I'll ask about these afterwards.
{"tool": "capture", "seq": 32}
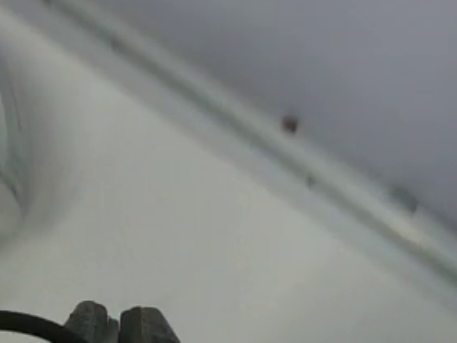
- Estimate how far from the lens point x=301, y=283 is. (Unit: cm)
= 36.1
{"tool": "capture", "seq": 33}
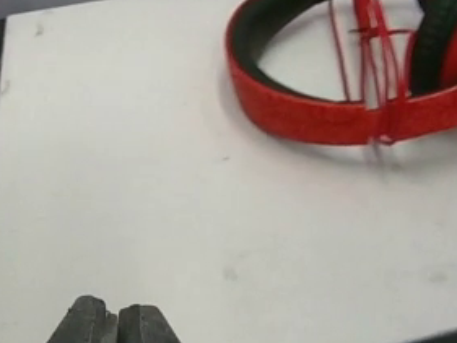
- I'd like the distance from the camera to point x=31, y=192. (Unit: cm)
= 42.5
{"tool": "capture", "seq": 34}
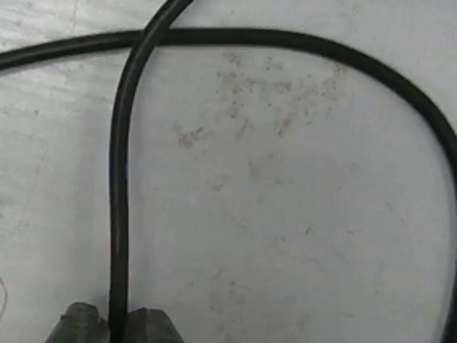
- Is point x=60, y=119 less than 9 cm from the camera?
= No.
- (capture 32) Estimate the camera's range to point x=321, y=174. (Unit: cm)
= 40.2
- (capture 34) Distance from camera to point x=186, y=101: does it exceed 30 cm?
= No.
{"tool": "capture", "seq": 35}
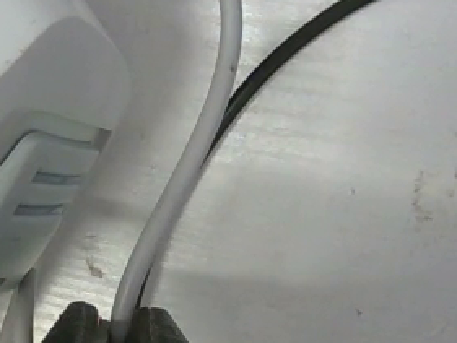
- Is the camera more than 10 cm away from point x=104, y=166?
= Yes.
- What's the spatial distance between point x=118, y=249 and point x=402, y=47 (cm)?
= 8.0
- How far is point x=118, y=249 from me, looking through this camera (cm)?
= 17.4
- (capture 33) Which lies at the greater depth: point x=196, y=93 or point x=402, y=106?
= point x=196, y=93
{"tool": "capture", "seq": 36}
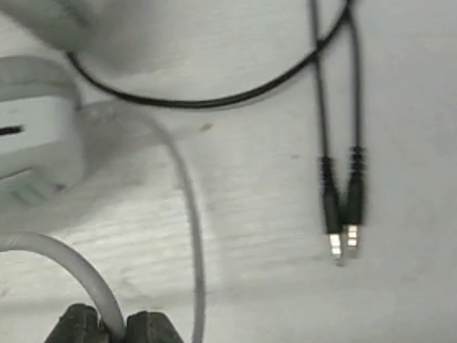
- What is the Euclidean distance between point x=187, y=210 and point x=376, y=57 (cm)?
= 10.7
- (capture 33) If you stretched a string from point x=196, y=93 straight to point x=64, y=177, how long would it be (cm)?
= 11.0
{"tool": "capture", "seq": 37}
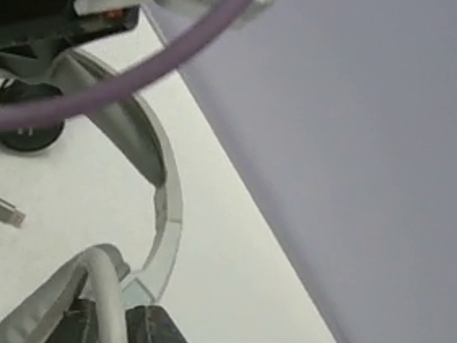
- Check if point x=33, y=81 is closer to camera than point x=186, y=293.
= Yes.
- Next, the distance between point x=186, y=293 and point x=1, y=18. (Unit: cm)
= 47.1
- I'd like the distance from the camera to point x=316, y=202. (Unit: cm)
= 79.4
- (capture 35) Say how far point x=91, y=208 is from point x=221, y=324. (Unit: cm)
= 4.3
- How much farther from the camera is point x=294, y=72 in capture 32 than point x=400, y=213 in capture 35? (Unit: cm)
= 24.0
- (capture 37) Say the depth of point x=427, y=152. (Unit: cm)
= 69.3
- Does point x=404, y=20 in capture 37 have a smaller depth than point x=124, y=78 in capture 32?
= No.
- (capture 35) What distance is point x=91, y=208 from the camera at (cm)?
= 17.3
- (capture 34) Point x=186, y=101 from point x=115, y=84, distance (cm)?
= 1.5
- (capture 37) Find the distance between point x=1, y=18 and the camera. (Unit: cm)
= 28.2
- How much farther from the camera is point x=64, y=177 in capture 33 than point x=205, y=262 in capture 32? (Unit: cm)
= 6.8
